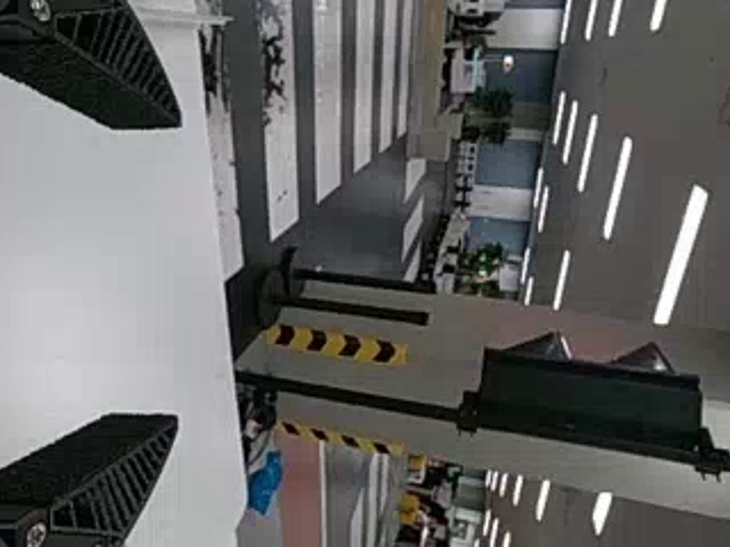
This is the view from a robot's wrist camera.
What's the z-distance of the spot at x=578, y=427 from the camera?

170.5 cm.

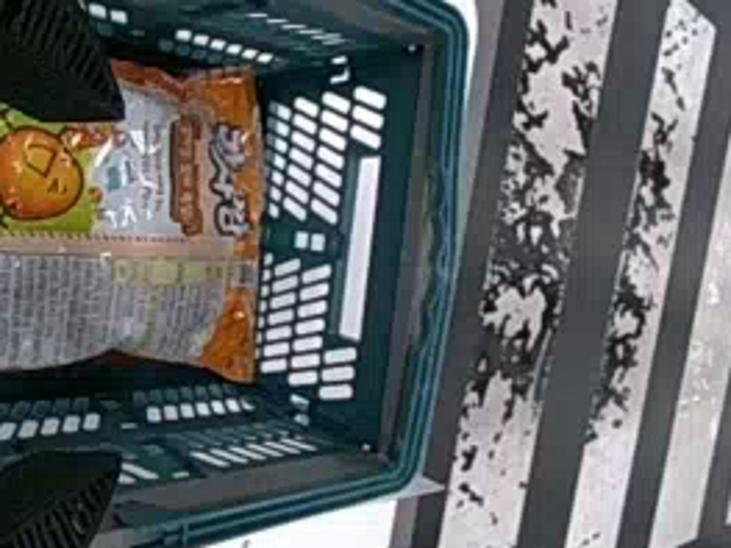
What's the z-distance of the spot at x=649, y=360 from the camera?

245.0 cm.

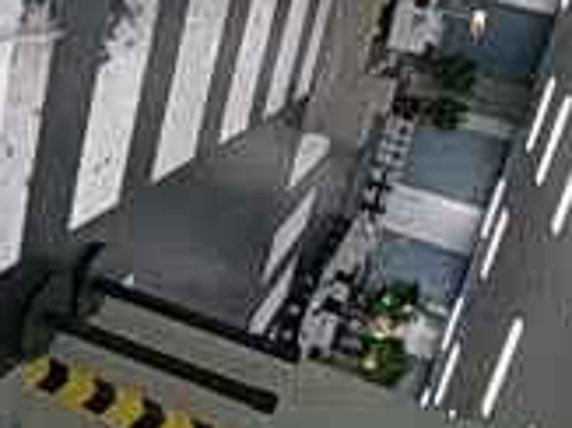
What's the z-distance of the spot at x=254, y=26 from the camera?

418.3 cm.

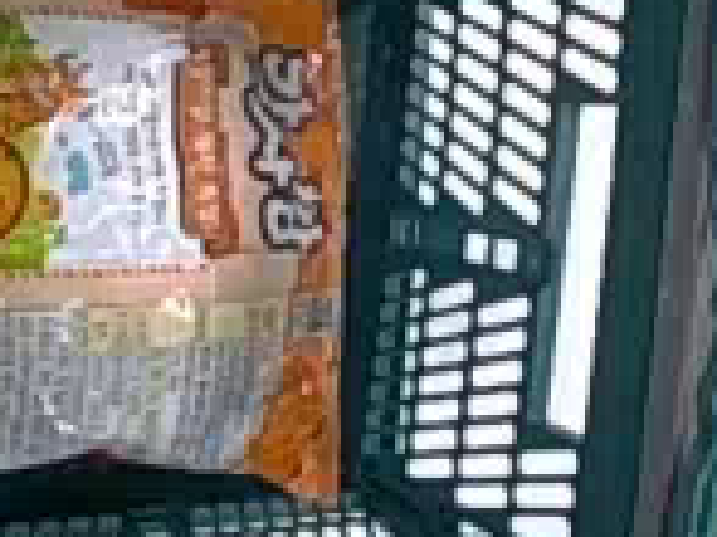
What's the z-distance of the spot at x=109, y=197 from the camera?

26.8 cm.

